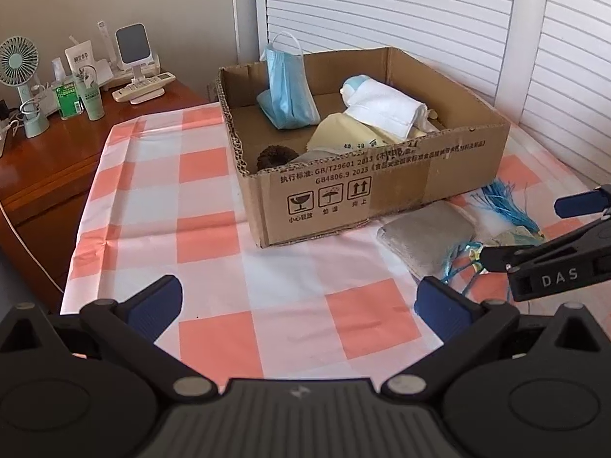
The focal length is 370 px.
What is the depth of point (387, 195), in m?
0.301
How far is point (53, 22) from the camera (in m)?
0.663
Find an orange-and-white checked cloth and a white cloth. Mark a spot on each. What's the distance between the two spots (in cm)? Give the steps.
Orange-and-white checked cloth: pixel (326, 307), depth ~ 25.6 cm
White cloth: pixel (375, 103), depth ~ 37.5 cm
Gap across the image ~ 18.9 cm
Depth gap = 37.5 - 25.6 = 11.9 cm
Total distance = sqrt(gap across the image**2 + depth gap**2) = sqrt(18.9**2 + 11.9**2) = 22.3 cm
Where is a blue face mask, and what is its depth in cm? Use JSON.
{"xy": [288, 106], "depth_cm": 39.1}
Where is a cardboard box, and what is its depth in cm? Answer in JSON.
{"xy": [291, 203], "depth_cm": 27.3}
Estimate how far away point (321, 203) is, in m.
0.283
